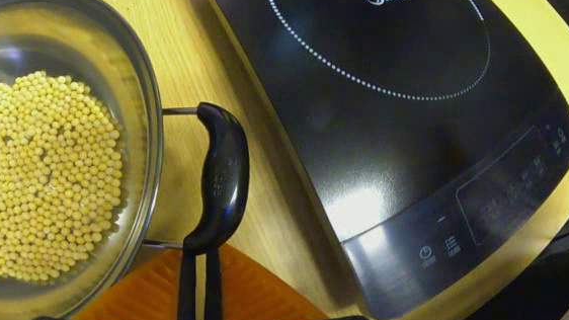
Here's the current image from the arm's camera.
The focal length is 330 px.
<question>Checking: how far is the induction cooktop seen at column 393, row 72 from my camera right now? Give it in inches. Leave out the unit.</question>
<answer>7.8</answer>
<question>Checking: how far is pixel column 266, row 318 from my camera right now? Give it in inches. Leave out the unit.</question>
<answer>3.5</answer>
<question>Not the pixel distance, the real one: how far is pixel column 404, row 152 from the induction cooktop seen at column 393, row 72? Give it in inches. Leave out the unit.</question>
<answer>2.4</answer>
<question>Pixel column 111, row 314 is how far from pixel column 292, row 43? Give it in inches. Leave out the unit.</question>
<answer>7.4</answer>
